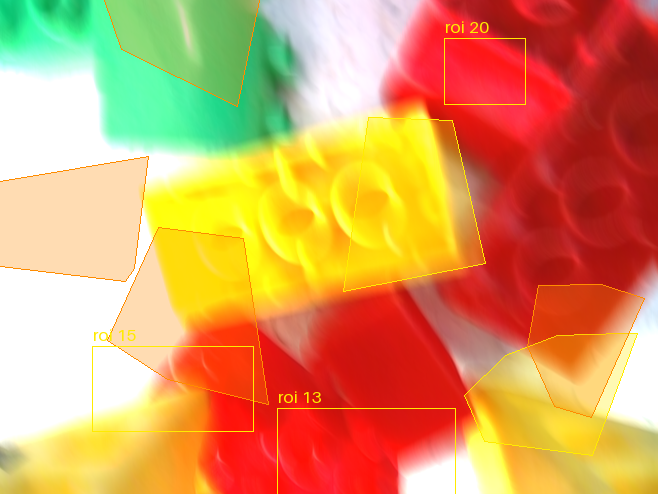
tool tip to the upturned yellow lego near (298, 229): 4 cm
